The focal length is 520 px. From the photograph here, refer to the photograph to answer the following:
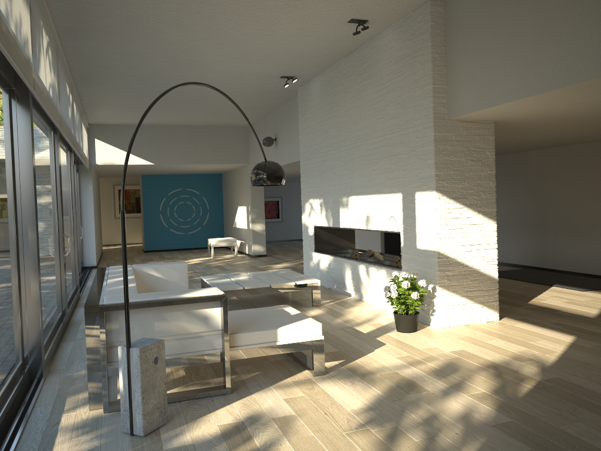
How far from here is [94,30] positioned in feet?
17.4

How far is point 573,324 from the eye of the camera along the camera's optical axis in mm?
4856

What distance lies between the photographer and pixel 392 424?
282 centimetres

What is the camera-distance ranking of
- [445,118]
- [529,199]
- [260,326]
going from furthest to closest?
1. [529,199]
2. [445,118]
3. [260,326]

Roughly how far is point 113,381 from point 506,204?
7.45 m

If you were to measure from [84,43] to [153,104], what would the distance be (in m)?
3.35

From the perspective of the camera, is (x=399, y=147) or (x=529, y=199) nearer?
(x=399, y=147)

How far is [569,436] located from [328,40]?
15.2 ft

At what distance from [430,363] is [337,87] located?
4.12 m

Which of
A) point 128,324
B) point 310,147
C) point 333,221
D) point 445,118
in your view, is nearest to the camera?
point 128,324

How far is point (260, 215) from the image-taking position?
40.2 feet

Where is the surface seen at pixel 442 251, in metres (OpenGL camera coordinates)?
(1.33, -0.31, -4.87)

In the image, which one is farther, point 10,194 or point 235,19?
point 235,19

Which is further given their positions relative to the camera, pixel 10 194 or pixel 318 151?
pixel 318 151

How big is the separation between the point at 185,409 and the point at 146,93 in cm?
623

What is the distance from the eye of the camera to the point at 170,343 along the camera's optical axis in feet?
10.9

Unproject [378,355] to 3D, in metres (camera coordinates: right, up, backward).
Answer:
(0.61, -1.07, -4.09)

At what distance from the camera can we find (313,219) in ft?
25.9

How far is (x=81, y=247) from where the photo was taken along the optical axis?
35.7 ft

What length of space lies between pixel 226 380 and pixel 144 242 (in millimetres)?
12176

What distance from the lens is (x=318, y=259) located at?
7.74 meters

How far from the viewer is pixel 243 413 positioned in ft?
9.99

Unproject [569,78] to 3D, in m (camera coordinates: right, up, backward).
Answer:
(1.84, 0.96, -3.56)
